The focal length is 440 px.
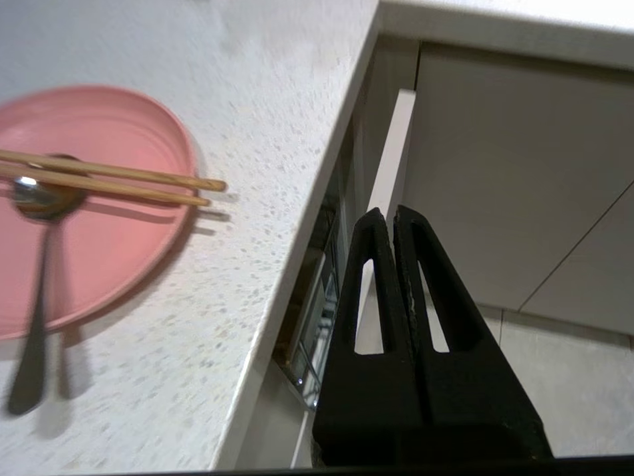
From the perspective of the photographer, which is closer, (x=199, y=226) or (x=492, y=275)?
(x=199, y=226)

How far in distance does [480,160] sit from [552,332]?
26.05 inches

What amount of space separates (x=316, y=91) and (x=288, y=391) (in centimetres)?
33.9

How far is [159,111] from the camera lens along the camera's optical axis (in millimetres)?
349

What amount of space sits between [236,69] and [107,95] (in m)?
0.115

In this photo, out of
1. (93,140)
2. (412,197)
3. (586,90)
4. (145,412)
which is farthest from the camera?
(412,197)

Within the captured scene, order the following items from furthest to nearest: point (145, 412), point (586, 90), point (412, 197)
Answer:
1. point (412, 197)
2. point (586, 90)
3. point (145, 412)

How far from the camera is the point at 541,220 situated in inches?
27.43

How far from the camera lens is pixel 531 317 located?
3.524 feet

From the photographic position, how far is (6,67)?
0.445 meters

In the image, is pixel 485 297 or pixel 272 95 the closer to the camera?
pixel 272 95

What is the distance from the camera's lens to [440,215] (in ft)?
2.511

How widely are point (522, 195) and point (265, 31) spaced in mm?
450

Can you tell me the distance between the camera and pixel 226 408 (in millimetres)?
253

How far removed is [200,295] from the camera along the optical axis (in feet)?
0.963

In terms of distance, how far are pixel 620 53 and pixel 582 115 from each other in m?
0.100

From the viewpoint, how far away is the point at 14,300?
0.295 meters

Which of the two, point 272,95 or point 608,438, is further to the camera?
point 608,438

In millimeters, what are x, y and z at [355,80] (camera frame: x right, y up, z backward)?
(37, 150, -415)

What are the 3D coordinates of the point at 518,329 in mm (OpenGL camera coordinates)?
(512, -234, -1068)

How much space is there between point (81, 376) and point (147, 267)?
7.3 centimetres

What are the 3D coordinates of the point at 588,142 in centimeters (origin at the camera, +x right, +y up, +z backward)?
(35.1, 12.4, -53.4)

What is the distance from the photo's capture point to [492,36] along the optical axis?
44.0 cm
